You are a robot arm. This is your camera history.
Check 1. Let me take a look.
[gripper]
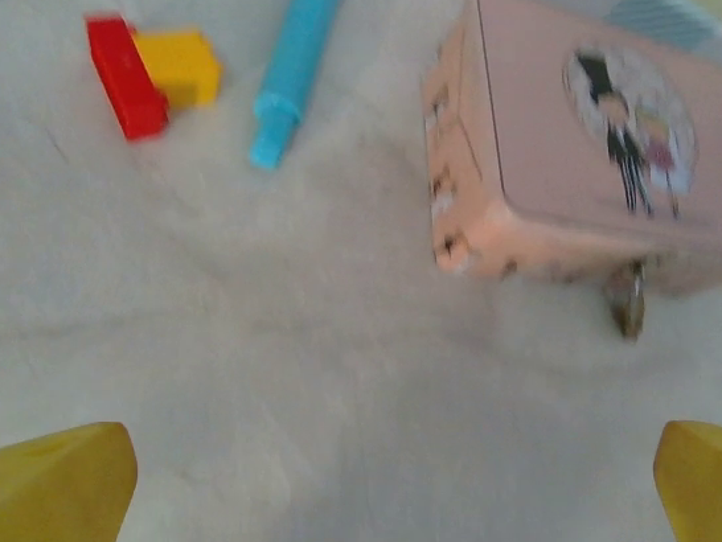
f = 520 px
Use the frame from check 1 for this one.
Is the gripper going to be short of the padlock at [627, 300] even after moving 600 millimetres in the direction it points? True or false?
false
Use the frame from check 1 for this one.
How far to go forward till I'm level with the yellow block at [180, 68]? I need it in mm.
241 millimetres
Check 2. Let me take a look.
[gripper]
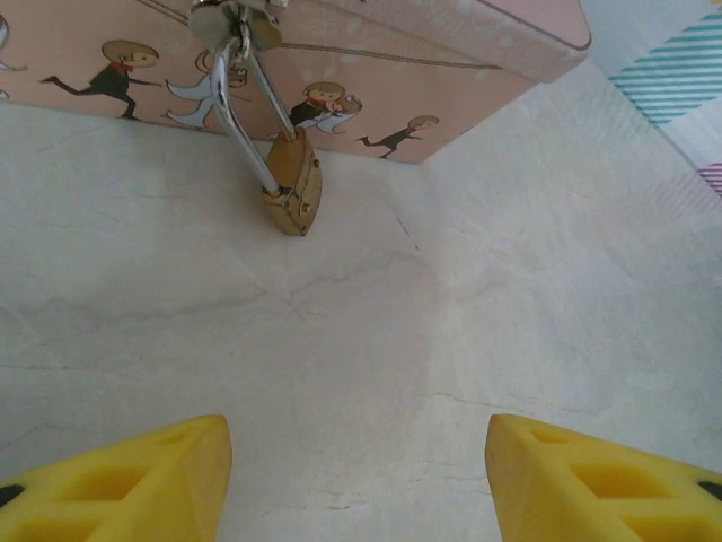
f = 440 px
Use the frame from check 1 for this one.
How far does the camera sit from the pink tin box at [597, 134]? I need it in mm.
325 millimetres
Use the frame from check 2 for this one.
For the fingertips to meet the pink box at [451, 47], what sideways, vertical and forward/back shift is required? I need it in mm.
28 millimetres to the right, 75 millimetres up, 77 millimetres forward
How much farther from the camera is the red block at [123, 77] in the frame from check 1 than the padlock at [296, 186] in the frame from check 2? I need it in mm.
133 millimetres
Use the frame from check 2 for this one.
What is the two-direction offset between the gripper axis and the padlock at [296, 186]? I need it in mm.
20 millimetres to the left, 34 millimetres up
